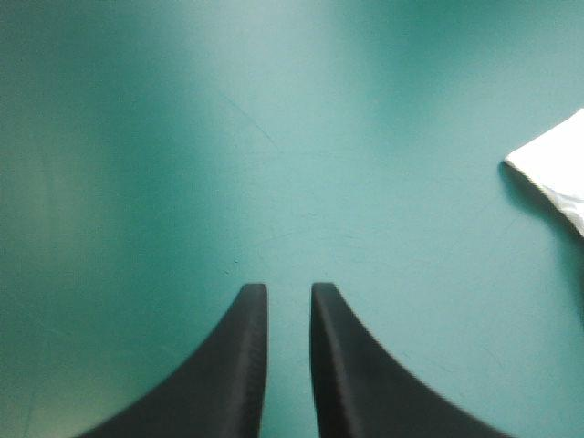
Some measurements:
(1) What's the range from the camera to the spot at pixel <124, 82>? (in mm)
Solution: 514mm.
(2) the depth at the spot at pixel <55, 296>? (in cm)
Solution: 41.8cm.
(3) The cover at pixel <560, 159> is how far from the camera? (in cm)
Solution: 47.8cm.
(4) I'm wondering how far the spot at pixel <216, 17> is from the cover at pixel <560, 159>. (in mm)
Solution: 421mm.
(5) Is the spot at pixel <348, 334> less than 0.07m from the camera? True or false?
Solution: False.
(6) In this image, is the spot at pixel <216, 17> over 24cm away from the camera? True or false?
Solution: True.
